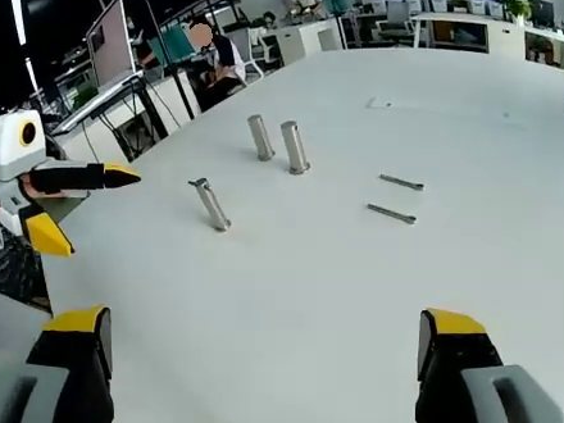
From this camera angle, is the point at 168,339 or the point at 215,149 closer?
the point at 168,339

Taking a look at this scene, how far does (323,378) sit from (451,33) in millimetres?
5441

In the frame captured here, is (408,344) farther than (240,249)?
No

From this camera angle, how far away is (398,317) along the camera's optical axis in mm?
173

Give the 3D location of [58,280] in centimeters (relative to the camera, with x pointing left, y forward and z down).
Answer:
(32.6, 29.3, 11.1)

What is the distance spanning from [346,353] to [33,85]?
5.738 metres

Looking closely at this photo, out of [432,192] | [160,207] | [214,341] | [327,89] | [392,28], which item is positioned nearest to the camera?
[214,341]

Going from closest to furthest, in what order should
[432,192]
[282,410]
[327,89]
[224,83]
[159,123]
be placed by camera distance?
1. [282,410]
2. [432,192]
3. [327,89]
4. [159,123]
5. [224,83]

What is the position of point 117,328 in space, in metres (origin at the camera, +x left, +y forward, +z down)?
(0.158, 0.215, 0.121)

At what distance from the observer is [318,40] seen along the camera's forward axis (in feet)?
10.733

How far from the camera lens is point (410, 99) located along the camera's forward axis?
0.435 metres

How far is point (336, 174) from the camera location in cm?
31.9

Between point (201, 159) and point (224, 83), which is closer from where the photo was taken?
point (201, 159)

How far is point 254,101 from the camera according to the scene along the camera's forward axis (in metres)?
0.639

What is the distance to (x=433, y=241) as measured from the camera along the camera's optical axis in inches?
8.27

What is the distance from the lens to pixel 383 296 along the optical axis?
0.619 feet

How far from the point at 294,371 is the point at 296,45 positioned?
374.7cm

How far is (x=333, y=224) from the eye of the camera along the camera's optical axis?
10.20 inches

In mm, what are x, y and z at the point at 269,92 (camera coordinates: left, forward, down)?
(27, 668, -311)

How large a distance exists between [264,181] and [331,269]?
16.6 cm

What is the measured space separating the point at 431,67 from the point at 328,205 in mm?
585

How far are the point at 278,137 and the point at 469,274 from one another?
0.349m

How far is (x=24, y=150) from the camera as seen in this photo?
0.173 m
